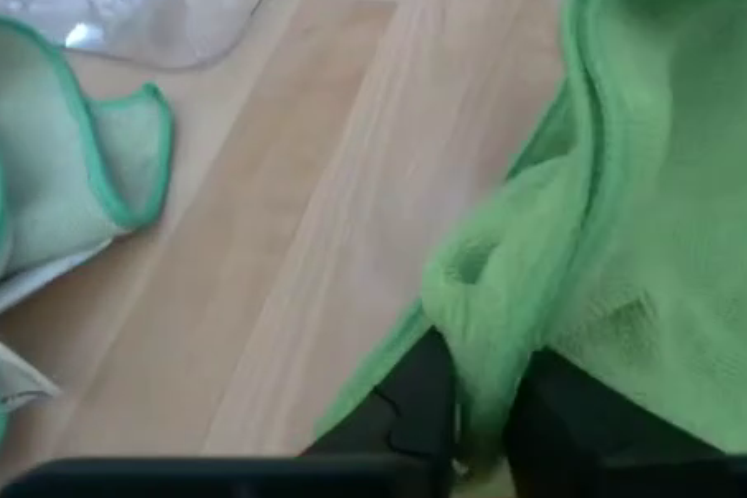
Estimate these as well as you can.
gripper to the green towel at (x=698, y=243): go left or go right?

right

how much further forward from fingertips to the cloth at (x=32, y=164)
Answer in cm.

10.8 centimeters

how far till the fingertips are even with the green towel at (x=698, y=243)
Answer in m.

0.059 meters

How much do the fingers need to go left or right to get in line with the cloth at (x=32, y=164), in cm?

16.4 centimeters left

